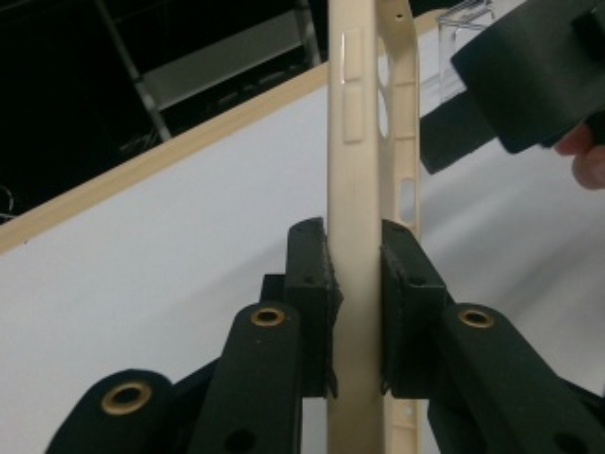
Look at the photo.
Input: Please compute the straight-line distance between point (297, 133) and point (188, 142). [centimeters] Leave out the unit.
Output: 13.4
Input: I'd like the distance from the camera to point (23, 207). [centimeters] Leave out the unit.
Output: 120.4
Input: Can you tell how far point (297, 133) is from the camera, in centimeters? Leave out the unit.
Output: 38.1
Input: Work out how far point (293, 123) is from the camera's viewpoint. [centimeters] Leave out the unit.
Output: 39.4
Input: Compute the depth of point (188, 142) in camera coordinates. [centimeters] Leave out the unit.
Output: 44.3
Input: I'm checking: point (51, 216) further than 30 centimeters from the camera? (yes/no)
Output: Yes
